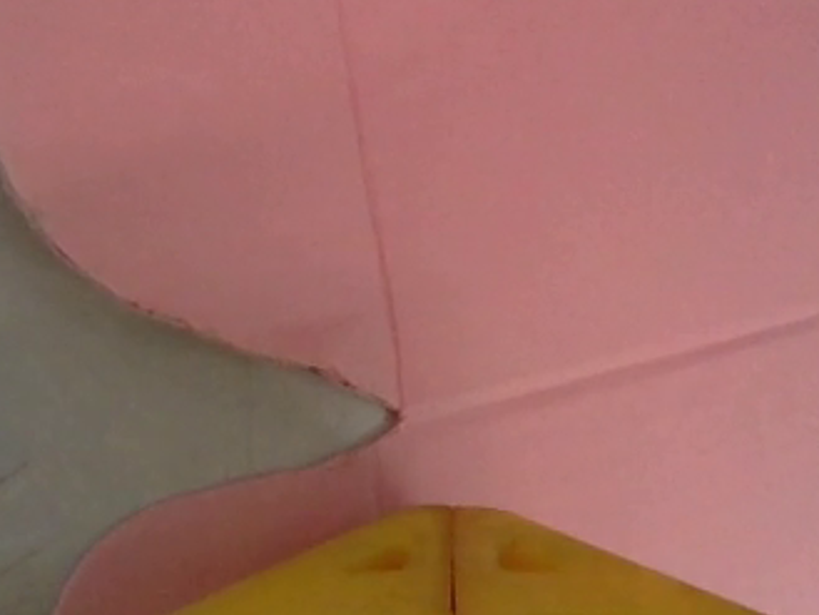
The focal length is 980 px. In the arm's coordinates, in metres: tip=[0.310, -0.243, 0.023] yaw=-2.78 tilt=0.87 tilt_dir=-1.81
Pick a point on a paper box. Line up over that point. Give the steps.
Paper box: pixel (658, 43)
Going straight down, the gripper lands at: (421, 559)
Gap right in the picture ≈ 0.032 m
Gap up in the picture ≈ 0.060 m
Picture right, in the arm's axes = (cos(yaw), sin(yaw)) = (cos(-2.78), sin(-2.78)) = (-0.935, -0.354)
Picture up, in the arm's axes = (-sin(yaw), cos(yaw)) = (0.354, -0.935)
Move = gap right * picture right + gap up * picture up = 0.032 * (-0.935, -0.354) + 0.060 * (0.354, -0.935) = (-0.009, -0.067) m
Goal = tip + move = (0.310, -0.243) + (-0.009, -0.067) = (0.301, -0.310) m
Distance to move = sqrt((-0.009)^2 + (-0.067)^2) = 0.068 m
Lined up to begin with (within 0.02 m)? 0.068 >= 0.02, so no
